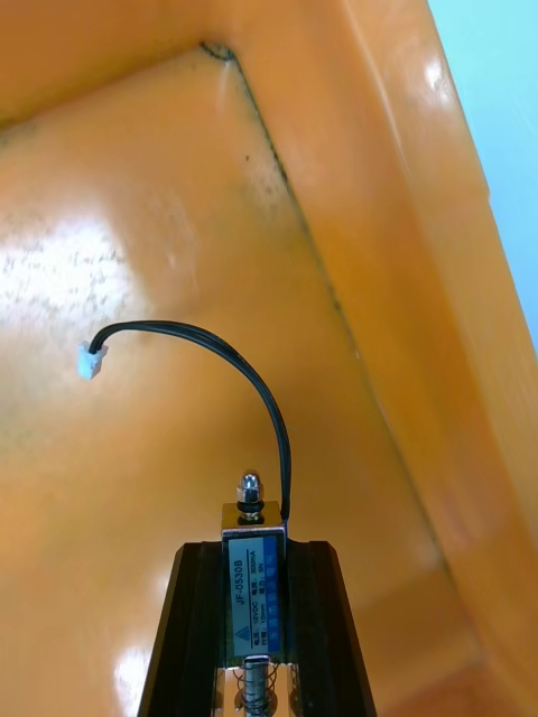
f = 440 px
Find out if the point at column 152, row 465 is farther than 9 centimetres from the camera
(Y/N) Y
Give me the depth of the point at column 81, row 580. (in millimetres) 161 millimetres
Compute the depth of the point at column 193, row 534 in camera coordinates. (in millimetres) 165 millimetres
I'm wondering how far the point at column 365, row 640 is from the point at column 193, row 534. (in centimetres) 9.0 centimetres
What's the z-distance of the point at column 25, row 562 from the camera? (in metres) 0.157 metres
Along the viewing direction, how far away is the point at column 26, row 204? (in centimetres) 13.9 centimetres
